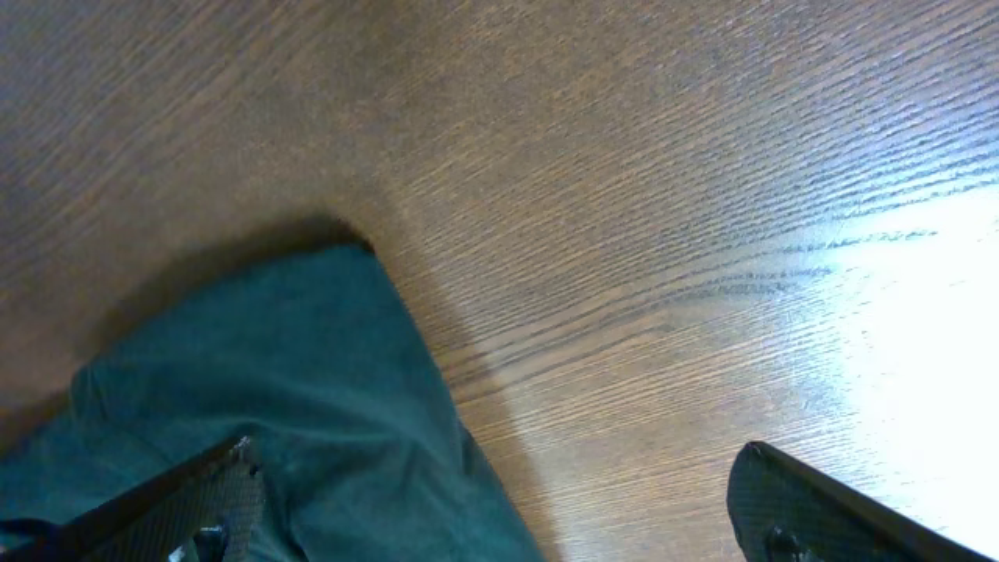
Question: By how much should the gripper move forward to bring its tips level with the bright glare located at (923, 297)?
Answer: Approximately 9.7 centimeters.

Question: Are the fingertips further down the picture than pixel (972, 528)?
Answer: No.

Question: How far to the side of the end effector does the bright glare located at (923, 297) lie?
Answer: It's 16.0 centimeters to the right.

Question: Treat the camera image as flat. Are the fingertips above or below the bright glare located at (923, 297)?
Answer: The fingertips appear below the bright glare located at (923, 297) in the camera image.

